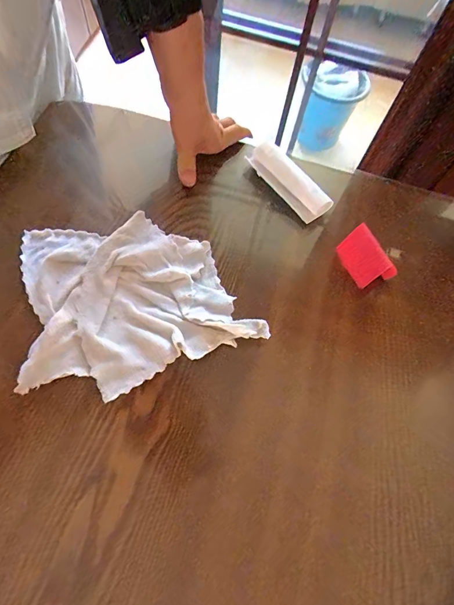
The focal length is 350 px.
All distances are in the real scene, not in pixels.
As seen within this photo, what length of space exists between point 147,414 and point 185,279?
145mm

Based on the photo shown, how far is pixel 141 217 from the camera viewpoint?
419 millimetres

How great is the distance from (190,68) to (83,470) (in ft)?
1.40

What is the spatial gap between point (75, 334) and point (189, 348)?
0.12 metres

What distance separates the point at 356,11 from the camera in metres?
1.70

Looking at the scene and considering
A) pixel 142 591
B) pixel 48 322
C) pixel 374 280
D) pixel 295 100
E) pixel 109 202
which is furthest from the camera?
pixel 295 100

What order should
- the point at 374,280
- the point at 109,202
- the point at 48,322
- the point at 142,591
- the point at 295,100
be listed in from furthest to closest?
the point at 295,100
the point at 109,202
the point at 374,280
the point at 48,322
the point at 142,591

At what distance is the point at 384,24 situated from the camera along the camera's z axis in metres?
1.61

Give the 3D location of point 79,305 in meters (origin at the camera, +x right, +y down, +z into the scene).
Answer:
(-0.155, 0.003, 0.368)

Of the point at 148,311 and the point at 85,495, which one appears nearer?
the point at 85,495

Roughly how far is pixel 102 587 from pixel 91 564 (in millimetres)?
20

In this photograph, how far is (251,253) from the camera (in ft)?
2.21

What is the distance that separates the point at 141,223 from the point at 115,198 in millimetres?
197

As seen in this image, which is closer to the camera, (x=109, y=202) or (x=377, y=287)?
(x=377, y=287)

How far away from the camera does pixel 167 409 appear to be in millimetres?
351

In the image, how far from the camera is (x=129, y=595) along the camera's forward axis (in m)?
0.29

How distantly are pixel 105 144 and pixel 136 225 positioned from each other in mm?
229

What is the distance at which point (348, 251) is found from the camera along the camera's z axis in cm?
46.9

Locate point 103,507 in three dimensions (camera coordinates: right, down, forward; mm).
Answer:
(-110, 183, 313)

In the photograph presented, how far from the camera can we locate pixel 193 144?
432 millimetres

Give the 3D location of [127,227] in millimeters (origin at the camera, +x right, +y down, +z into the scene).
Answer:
(-117, -88, 411)

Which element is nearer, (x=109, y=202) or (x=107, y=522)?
(x=107, y=522)

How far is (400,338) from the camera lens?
46.6 centimetres
